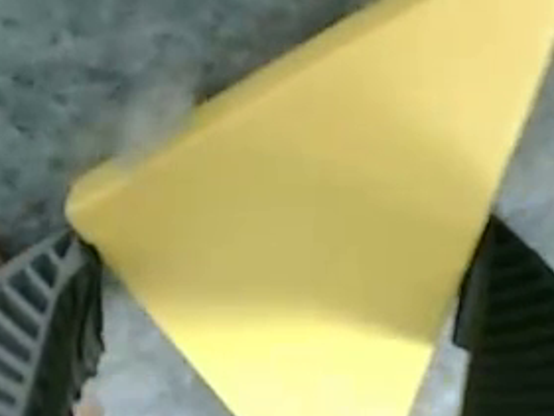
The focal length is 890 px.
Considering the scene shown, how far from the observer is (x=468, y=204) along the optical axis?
0.119 metres

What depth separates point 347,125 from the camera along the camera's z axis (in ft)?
0.380

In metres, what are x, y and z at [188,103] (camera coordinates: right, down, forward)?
(-0.012, -0.014, 0.118)

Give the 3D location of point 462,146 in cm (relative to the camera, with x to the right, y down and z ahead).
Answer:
(2.4, -0.8, 11.6)

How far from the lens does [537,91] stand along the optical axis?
0.124 metres

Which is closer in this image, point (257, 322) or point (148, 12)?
point (148, 12)

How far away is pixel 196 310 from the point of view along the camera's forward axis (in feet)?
0.429

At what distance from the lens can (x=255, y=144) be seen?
11.7 centimetres

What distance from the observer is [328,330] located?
0.134 metres

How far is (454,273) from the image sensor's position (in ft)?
0.413

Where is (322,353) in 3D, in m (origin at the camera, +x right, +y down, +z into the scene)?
(0.007, 0.022, 0.136)

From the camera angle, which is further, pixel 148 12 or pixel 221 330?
pixel 221 330

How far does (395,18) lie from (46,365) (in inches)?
2.29

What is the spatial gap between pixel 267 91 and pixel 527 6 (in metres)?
0.033

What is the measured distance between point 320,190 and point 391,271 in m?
0.016

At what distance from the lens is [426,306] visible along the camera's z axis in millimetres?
130

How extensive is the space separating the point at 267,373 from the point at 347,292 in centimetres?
1.9

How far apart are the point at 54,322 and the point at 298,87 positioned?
0.137ft

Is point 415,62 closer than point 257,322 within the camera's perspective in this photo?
Yes

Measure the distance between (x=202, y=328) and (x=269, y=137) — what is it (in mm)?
33

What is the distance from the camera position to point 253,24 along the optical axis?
0.114 m
